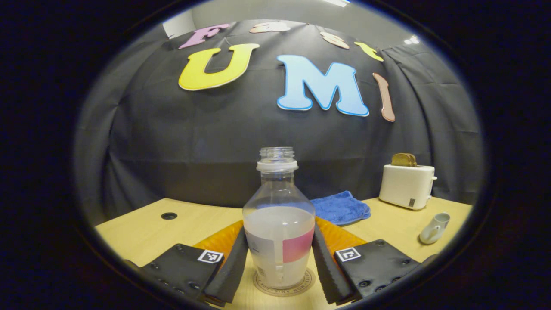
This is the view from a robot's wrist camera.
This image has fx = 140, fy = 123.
What's the camera's distance to the point at (350, 108)? Use a full sentence.
The point at (350, 108) lies at roughly 0.45 metres from the camera.
From where the camera sits, does the point at (335, 217) lie nearer than the point at (221, 191)? Yes or no?
Yes
Compute the depth of the point at (245, 154) in camera coordinates. Use a full sentence.
The depth of the point at (245, 154) is 0.42 metres.
Where along the depth axis is the point at (168, 116), counting from the camera? Use a full sentence.
The distance from the camera to the point at (168, 116) comes out to 0.39 metres.
How far off is the point at (300, 137) from whoever took this picture? Use a full sentence.
The distance between the lens and the point at (300, 137) is 0.44 metres.
